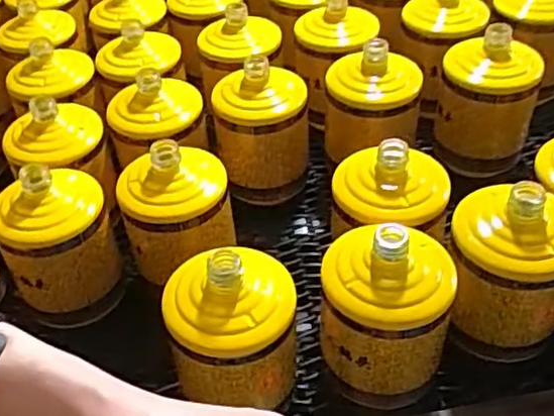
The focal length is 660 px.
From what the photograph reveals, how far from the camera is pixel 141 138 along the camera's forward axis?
0.64 metres

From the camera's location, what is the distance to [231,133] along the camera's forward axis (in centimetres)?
66.6

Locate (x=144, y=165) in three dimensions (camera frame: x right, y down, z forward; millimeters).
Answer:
(-117, -38, 577)

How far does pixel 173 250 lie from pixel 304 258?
17.9 cm

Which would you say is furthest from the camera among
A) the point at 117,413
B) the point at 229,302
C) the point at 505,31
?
the point at 505,31

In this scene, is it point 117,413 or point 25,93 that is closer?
point 117,413

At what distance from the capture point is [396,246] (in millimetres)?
473

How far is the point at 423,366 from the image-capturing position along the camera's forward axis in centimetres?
51.1

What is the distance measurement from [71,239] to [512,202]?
1.153 feet

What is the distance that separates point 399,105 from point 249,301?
0.30 meters

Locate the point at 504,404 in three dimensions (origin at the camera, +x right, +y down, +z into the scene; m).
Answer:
(0.190, 0.165, 0.561)

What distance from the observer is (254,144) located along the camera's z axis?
66.9 centimetres

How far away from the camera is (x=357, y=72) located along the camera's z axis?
68.8 centimetres

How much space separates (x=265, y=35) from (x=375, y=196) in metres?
0.30

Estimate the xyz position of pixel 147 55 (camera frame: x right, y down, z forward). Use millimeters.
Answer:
(-145, -172, 731)

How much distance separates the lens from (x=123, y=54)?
73.2cm

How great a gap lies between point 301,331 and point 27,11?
513mm

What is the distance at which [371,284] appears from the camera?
0.47 m

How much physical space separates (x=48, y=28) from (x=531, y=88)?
21.90 inches

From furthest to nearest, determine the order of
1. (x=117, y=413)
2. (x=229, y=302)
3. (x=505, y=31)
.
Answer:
1. (x=505, y=31)
2. (x=229, y=302)
3. (x=117, y=413)

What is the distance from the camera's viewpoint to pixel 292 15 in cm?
83.6

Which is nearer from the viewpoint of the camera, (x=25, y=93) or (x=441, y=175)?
(x=441, y=175)

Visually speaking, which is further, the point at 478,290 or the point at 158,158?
the point at 158,158
